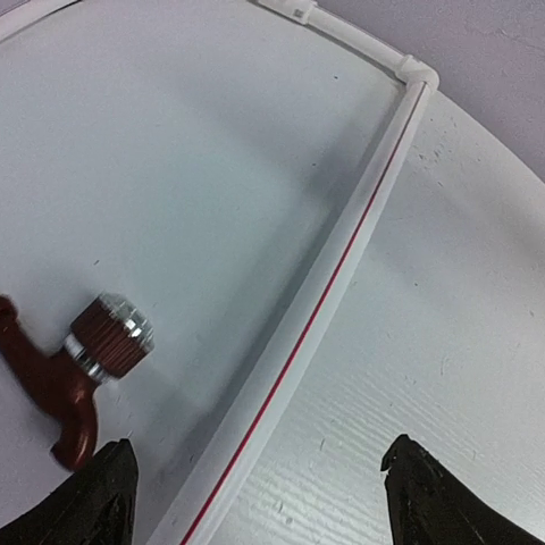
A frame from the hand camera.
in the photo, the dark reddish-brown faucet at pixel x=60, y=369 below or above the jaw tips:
above
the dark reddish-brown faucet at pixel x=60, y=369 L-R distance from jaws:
0.100 m to the left
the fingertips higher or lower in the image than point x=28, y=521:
higher
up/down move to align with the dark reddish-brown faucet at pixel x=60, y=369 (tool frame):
0.029 m down
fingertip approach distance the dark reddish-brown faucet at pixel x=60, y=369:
0.064 m
